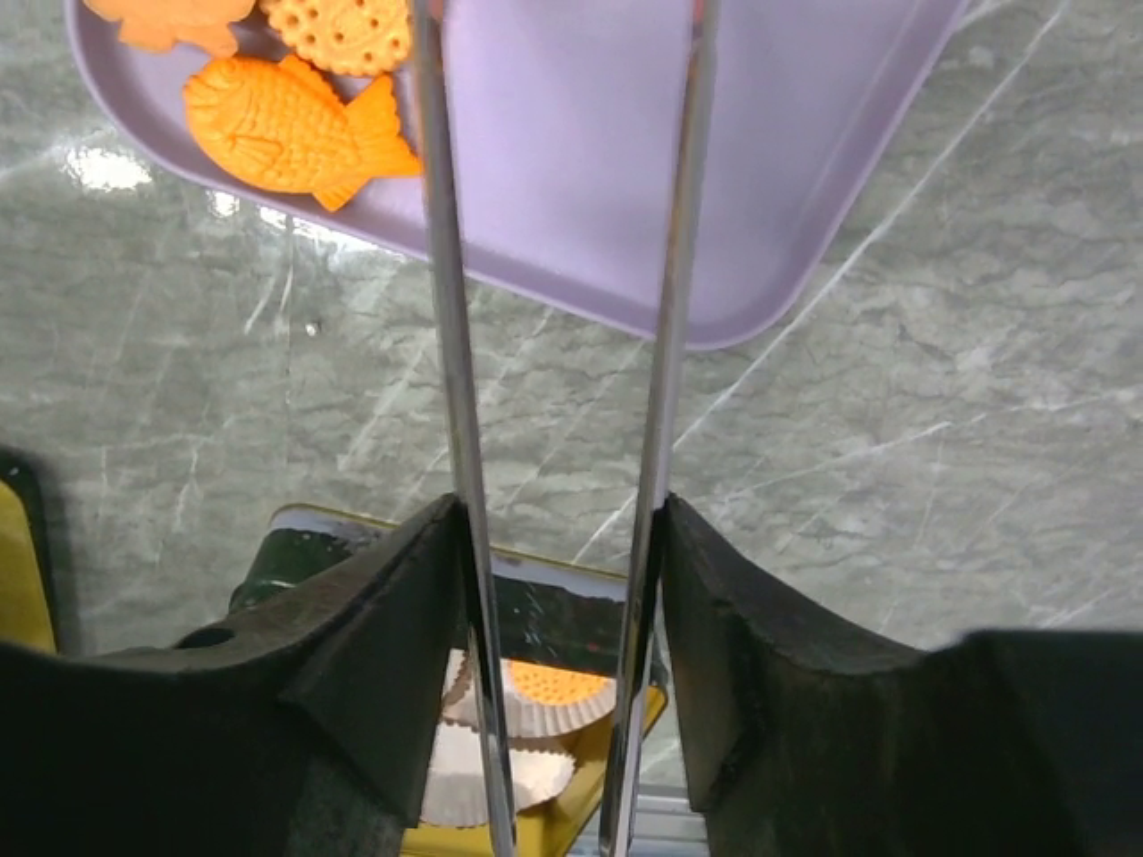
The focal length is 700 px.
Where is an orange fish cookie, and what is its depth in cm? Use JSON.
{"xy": [295, 129], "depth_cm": 19.3}
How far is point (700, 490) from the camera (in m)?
0.29
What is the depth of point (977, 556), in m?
0.32
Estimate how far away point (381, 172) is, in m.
0.21
